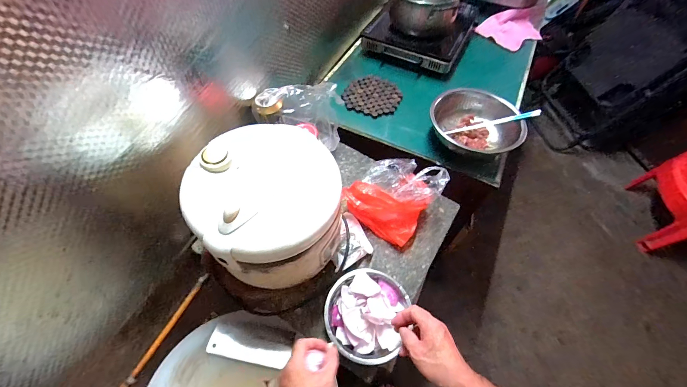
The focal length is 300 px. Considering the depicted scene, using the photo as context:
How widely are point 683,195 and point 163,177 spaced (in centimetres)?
230.3

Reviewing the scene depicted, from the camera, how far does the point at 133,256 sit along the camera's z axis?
55.4cm

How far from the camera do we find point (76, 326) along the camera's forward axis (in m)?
0.498

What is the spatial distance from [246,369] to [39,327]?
343 mm

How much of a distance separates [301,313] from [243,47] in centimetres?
55.2

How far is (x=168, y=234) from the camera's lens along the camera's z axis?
0.614 m

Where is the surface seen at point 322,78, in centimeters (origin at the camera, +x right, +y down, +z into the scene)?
(-7.2, -39.0, 103.1)

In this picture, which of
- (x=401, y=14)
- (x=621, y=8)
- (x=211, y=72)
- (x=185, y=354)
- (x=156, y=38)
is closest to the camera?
(x=156, y=38)

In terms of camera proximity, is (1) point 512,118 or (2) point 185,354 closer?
(2) point 185,354

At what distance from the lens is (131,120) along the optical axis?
0.450 meters

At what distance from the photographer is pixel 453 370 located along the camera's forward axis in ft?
1.333

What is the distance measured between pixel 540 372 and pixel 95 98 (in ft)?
5.606

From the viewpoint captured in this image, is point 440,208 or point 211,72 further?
point 440,208

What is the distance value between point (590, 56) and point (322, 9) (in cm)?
207.8

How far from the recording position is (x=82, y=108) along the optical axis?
15.13 inches

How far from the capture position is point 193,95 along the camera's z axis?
53.3 centimetres

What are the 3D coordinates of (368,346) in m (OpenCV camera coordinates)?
(0.044, 0.272, 0.543)

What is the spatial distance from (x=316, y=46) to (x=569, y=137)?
2.279m

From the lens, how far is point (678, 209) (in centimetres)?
162.3

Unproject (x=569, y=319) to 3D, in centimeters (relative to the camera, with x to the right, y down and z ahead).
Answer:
(106.4, 59.4, 143.1)

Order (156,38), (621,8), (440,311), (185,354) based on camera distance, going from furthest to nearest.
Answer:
(621,8)
(440,311)
(185,354)
(156,38)

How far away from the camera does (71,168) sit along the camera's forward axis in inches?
15.64
